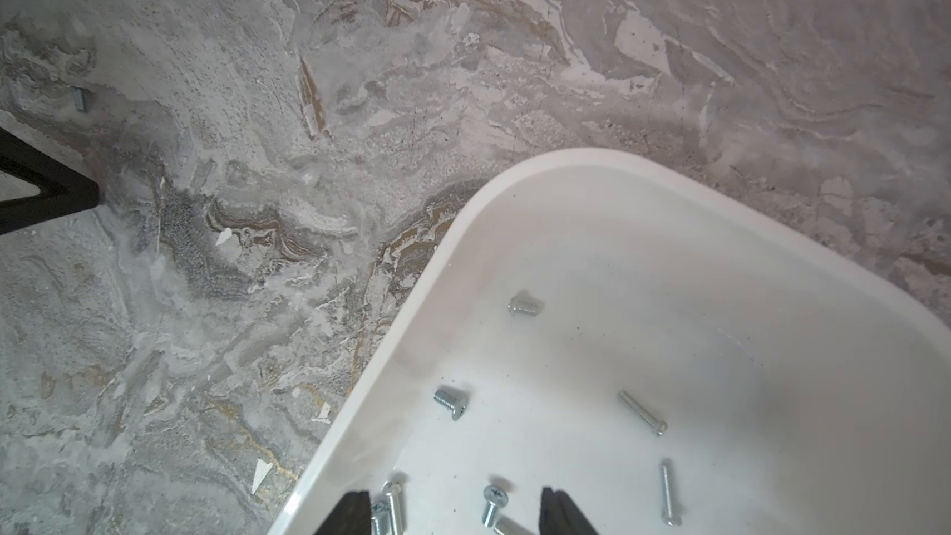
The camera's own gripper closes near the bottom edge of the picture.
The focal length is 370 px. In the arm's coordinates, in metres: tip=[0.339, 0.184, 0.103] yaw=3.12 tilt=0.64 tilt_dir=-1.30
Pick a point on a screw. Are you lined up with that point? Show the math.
Screw: at (670, 516)
Where the gripper would land if lowered straight down: (499, 436)
Offset right in the image ≈ 0.077 m
Offset up in the image ≈ -0.028 m
Image right, in the arm's axes = (cos(yaw), sin(yaw)) = (cos(3.12), sin(3.12)) = (-1.000, 0.022)
Image up, in the arm's axes = (-sin(yaw), cos(yaw)) = (-0.022, -1.000)
Move = offset right × image right + offset up × image up = 0.077 × (-1.000, 0.022) + (-0.028) × (-0.022, -1.000) = (-0.076, 0.030) m
New position = tip + move = (0.339, 0.184) + (-0.076, 0.030) = (0.263, 0.214) m
Length of the move = √((-0.076)² + 0.030²) = 0.082 m
Lined up (within 0.02 m)? 0.082 ≥ 0.02, so no
